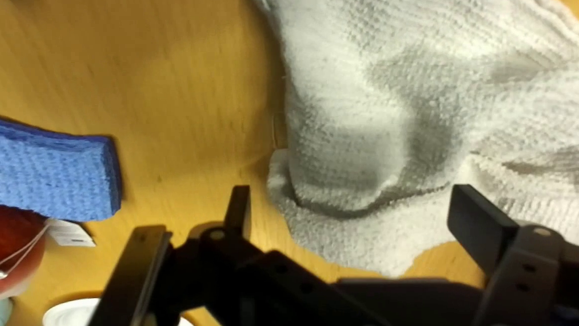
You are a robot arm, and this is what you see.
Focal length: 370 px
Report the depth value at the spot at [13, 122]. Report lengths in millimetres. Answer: 221 mm
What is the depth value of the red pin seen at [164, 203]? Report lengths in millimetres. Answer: I can't find the red pin in this picture.
